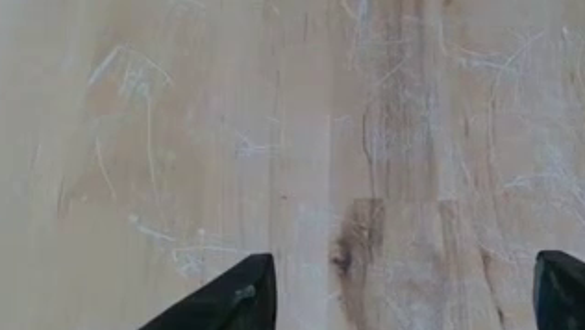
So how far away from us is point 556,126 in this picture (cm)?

Somewhere near 21.2 cm.

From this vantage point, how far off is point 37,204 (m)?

About 0.206 m from the camera.

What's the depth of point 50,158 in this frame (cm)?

About 21.3 cm.

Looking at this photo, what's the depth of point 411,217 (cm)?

It's roughly 19.9 cm from the lens.

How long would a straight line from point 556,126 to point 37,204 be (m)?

About 0.182 m, straight-line.

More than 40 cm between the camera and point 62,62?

No.

